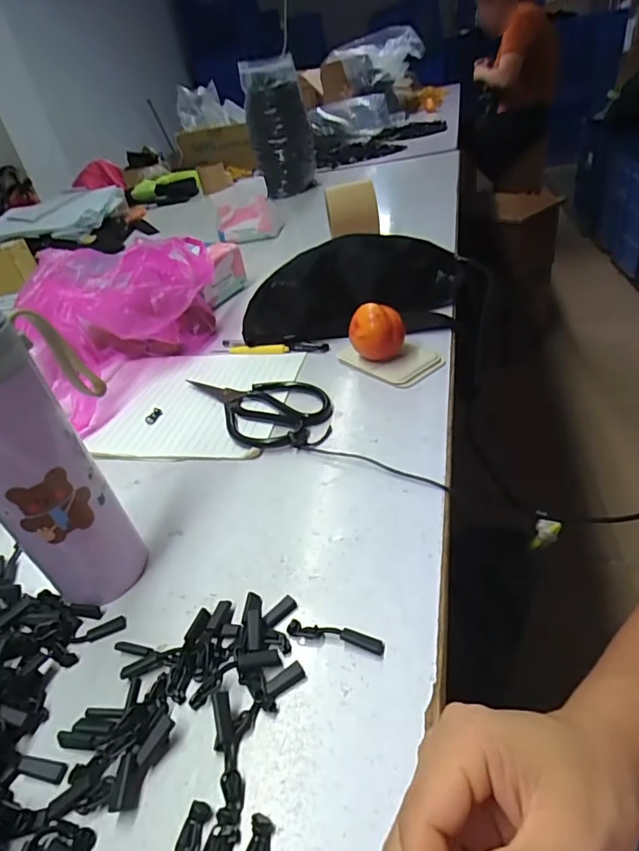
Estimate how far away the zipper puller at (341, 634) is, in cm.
29.0
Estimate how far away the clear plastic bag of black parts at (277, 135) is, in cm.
119.3
